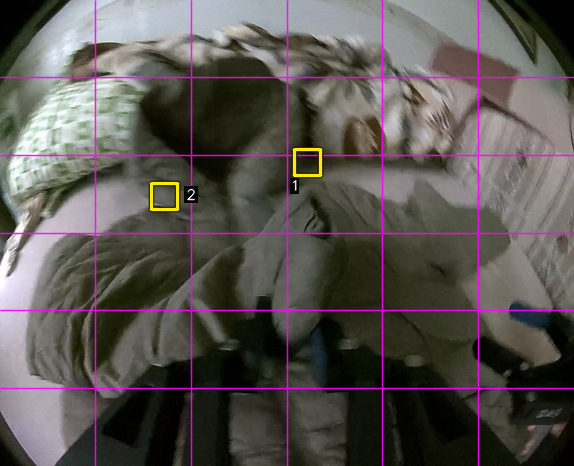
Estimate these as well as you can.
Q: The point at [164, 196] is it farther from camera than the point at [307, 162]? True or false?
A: False
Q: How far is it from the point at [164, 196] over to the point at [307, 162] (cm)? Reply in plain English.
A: Somewhere around 32.4cm.
